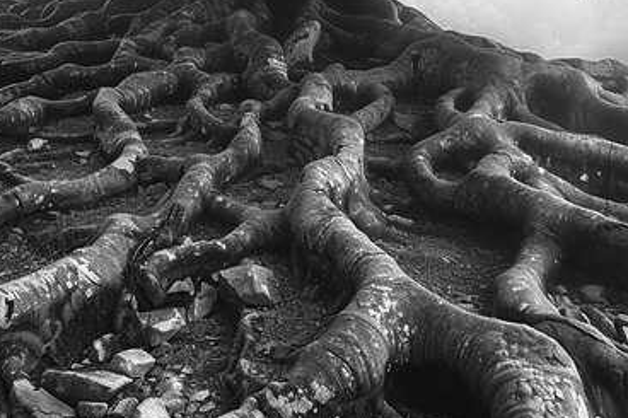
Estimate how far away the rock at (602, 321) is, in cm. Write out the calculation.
Edges: (582, 306), (619, 339)
True span ≈ 24.4 cm
Apparent span = √((619 - 582)² + (339 - 306)²) = 50 px
Focal length ≈ 520 px
Distance = focal length · true span / apparent span = 520 · 24.4 / 50 = 253.8 cm
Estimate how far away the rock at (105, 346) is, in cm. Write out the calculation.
Edges: (112, 333), (93, 363)
True span ≈ 16.1 cm
Apparent span = √((112 - 93)² + (363 - 333)²) = 36 px
Distance = focal length · true span / apparent span = 520 · 16.1 / 36 = 232.6 cm
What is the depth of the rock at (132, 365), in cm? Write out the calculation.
Edges: (108, 364), (155, 363)
True span ≈ 20.3 cm
Apparent span = √((155 - 108)² + (364 - 363)²) = 47 px
Distance = focal length · true span / apparent span = 520 · 20.3 / 47 = 224.6 cm
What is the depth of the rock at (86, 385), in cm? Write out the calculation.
Edges: (40, 381), (132, 383)
True span ≈ 36.6 cm
Apparent span = √((132 - 40)² + (383 - 381)²) = 92 px
Distance = focal length · true span / apparent span = 520 · 36.6 / 92 = 206.9 cm
